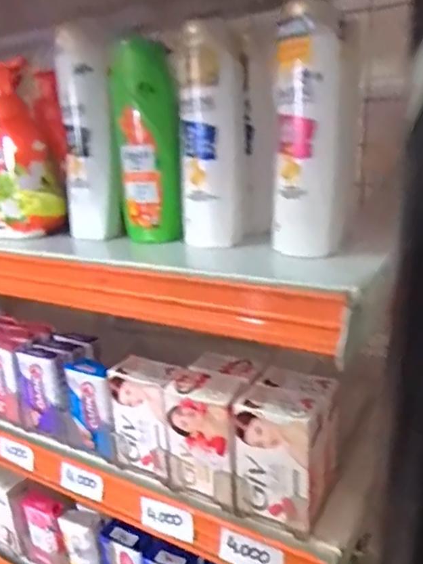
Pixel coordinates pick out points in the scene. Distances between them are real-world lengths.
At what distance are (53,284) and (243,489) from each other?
22.3 cm

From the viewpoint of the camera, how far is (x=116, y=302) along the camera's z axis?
36.8 cm

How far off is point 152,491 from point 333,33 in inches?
15.14

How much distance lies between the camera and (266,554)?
0.364m

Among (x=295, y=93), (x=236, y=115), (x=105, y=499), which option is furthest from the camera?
(x=105, y=499)

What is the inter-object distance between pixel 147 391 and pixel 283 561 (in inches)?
6.45

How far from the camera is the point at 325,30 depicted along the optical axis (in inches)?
12.39

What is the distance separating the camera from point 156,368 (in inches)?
16.49

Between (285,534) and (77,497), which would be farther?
(77,497)

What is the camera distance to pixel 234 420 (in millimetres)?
353

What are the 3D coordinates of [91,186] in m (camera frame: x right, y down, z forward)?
(-0.114, -0.090, 0.461)

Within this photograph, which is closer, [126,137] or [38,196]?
[126,137]

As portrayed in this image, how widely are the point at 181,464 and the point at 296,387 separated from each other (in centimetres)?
11.7

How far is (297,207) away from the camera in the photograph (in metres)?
0.351

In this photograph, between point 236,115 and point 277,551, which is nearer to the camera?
point 277,551

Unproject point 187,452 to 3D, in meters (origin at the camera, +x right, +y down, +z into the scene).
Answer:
(-0.019, 0.138, 0.392)

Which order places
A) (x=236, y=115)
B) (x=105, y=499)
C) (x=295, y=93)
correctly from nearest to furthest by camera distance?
(x=295, y=93), (x=236, y=115), (x=105, y=499)

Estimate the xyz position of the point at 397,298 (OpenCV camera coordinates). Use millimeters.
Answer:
(87, 8, 227)

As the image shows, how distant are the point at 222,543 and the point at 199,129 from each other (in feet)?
1.070

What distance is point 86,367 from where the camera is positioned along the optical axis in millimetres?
440

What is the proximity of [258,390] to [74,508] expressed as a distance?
0.325m

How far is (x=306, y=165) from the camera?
34.1 centimetres

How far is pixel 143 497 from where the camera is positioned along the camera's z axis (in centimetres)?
42.6
